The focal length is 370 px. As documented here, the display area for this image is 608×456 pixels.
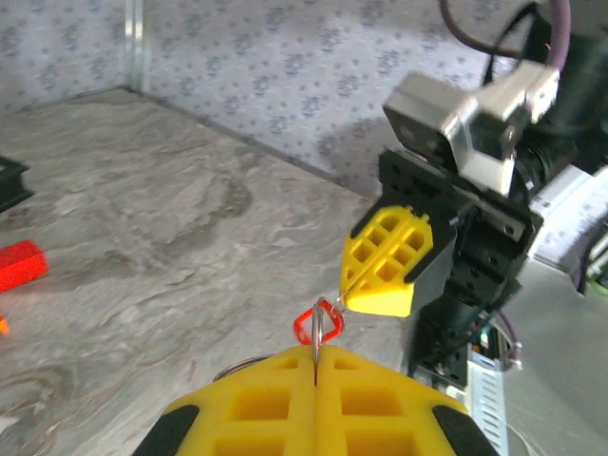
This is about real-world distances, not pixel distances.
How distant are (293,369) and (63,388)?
0.33m

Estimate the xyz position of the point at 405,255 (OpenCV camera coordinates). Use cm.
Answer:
(5.4, 1.5, 20.7)

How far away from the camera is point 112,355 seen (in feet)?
1.15

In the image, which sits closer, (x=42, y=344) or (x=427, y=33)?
(x=42, y=344)

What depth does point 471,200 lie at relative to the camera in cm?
20.6

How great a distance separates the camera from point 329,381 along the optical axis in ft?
0.24

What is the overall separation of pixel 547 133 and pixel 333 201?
46.7 cm

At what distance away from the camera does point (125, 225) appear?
0.49 metres

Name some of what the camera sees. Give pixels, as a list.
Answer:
- tiny red key (335, 323)

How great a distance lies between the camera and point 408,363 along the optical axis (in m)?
0.44

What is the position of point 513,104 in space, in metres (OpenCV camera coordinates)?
(0.089, -0.054, 0.160)

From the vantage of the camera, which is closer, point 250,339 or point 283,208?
point 250,339

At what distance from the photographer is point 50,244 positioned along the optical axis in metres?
0.43

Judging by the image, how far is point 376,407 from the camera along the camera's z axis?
7.3cm

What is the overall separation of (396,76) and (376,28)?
0.09 meters

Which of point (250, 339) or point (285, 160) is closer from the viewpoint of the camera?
point (250, 339)

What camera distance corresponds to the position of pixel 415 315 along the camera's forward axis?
1.664ft

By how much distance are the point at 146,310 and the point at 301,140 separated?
520 millimetres
